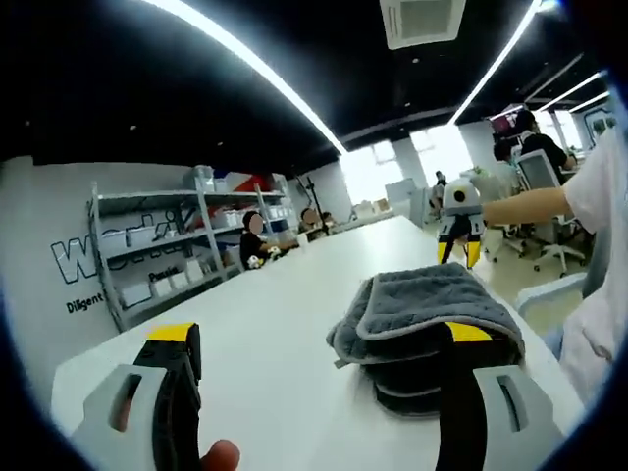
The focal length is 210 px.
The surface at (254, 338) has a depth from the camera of 0.37 metres.
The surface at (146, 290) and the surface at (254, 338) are 2.19 metres apart.
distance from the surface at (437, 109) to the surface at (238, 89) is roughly 4.76 metres
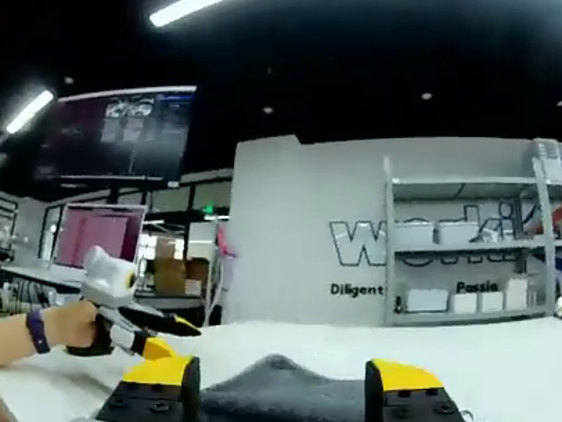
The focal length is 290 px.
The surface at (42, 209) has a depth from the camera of 4.28 metres.
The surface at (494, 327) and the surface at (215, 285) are 2.48 metres apart.
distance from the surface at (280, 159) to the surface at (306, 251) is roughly 1.05 metres
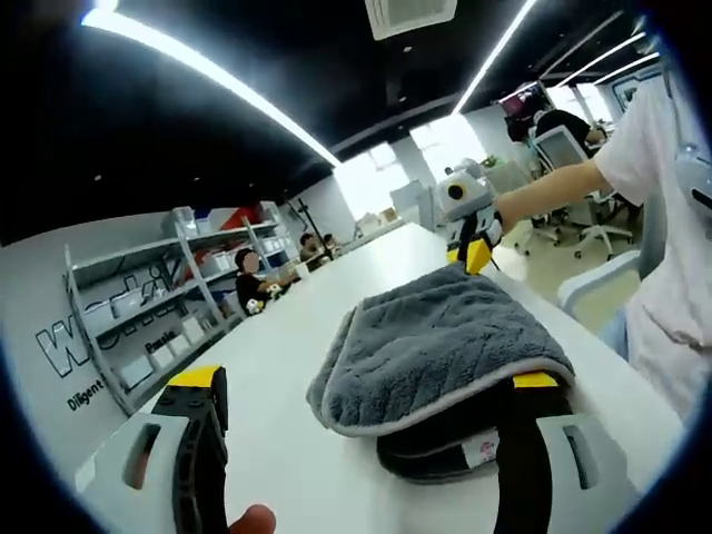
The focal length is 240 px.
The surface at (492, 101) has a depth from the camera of 4.64 metres.
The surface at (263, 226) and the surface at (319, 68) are 2.89 metres apart.
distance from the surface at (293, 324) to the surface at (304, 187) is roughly 6.03 metres
